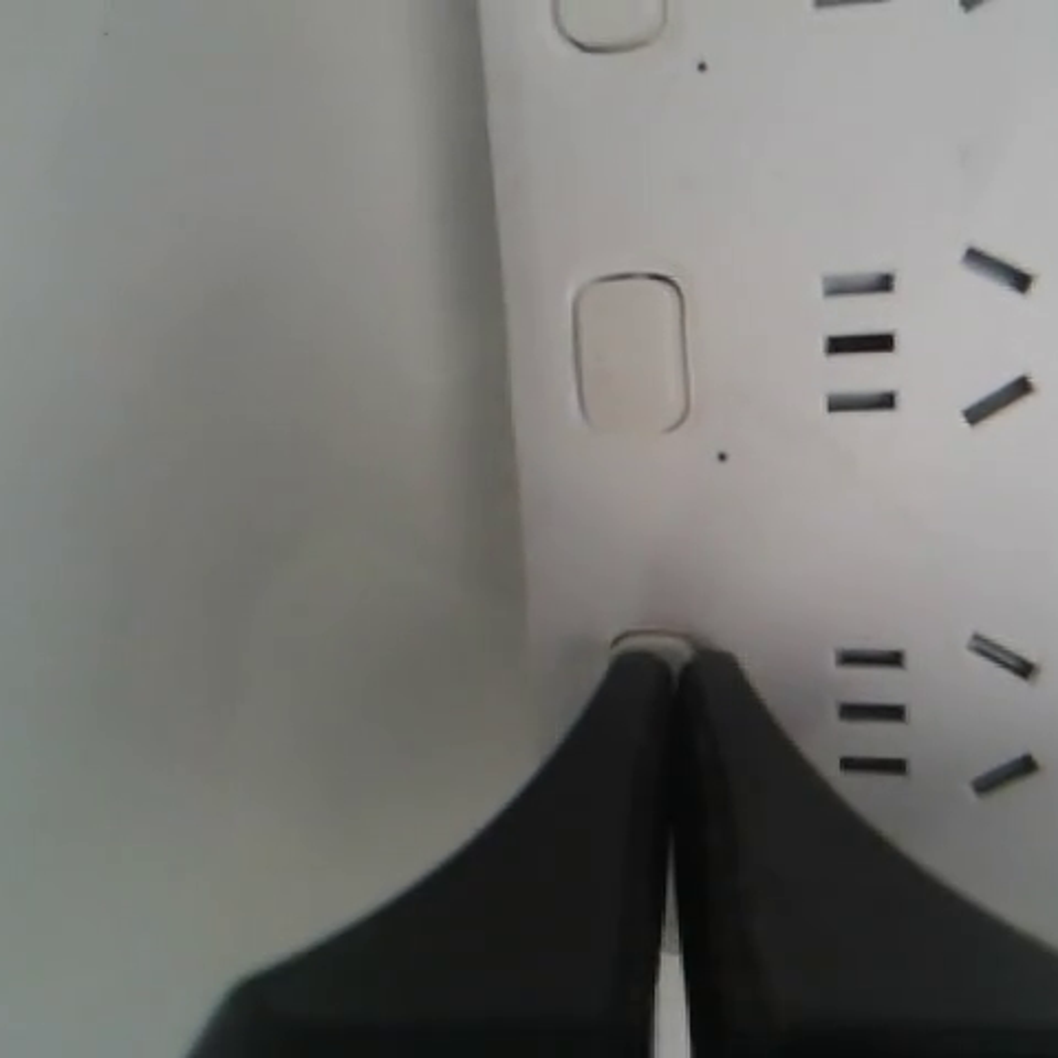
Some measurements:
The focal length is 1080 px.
Where should a highlight box go to cover the power strip at (825,241), left or right?
=> Right
Moving sideways at a steady speed, the power strip at (825,241) would exit the picture slowest by heading which way, right or left?
=> Left
